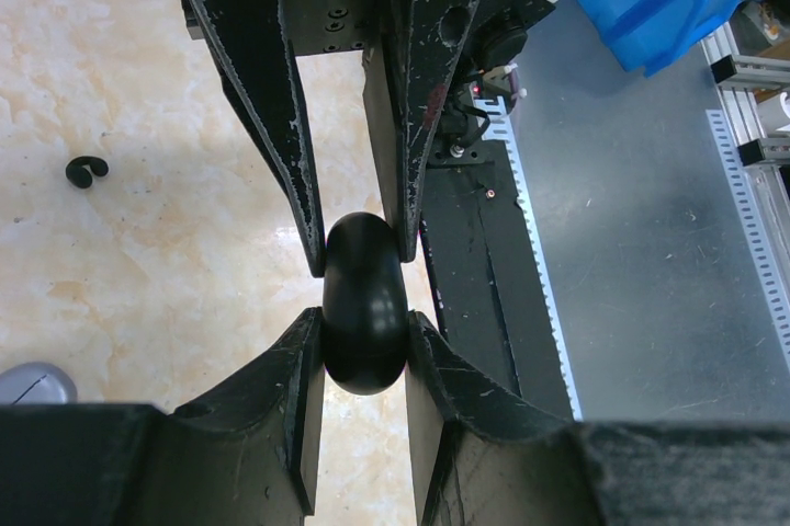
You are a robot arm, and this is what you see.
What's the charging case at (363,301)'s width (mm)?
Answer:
The breadth of the charging case at (363,301) is about 23 mm.
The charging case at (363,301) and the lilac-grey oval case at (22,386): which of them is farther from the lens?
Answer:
Between the lilac-grey oval case at (22,386) and the charging case at (363,301), the one that lies farther from the camera is the lilac-grey oval case.
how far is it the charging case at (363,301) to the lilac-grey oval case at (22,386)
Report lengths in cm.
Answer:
The direct distance between the charging case at (363,301) and the lilac-grey oval case at (22,386) works out to 25.6 cm.
